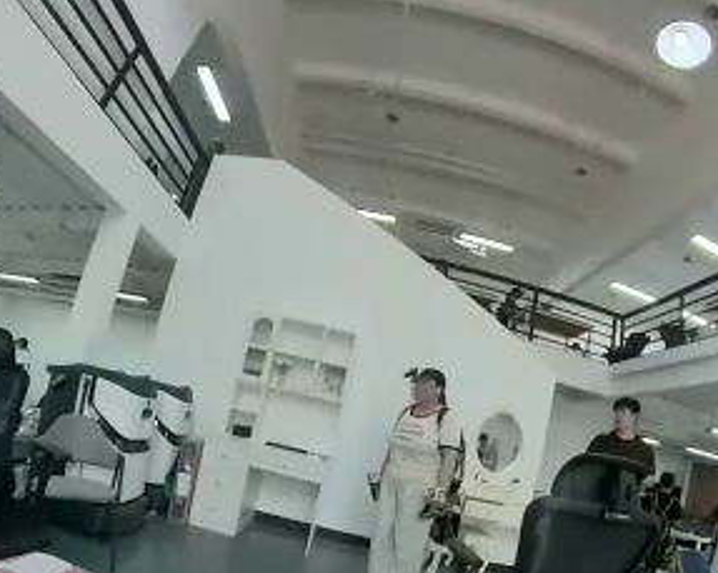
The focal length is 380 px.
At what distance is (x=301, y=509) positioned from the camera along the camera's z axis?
9.711 feet

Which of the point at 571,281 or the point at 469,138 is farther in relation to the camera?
the point at 571,281

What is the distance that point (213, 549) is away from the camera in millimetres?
2025

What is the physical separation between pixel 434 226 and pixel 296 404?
240.81 inches

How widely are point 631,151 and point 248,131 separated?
600.1cm

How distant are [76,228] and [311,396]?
2992 millimetres

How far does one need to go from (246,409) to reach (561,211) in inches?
272.14

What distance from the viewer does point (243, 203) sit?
3920 millimetres

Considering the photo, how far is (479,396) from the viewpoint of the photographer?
3.34 meters

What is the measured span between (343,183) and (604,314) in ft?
18.62

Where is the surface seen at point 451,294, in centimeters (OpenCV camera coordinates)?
(89.2, 5.2, 367.3)

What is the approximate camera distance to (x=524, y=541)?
839mm

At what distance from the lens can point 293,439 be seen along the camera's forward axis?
10.079ft

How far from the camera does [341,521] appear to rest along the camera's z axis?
2.82 meters

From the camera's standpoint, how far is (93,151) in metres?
2.43

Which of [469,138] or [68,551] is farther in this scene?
[469,138]

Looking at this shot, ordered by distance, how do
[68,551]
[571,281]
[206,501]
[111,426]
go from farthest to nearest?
[571,281] → [206,501] → [111,426] → [68,551]

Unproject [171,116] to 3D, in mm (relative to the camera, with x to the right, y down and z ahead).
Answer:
(-1901, -1876, 3805)

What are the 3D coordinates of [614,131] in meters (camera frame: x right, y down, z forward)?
(3.769, -2.565, 5.285)

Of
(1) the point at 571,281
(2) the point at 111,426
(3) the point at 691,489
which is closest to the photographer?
(2) the point at 111,426

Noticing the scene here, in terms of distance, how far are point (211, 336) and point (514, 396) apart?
9.615 feet

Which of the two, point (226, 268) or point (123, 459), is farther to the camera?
point (226, 268)

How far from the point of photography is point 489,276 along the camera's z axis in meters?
5.54
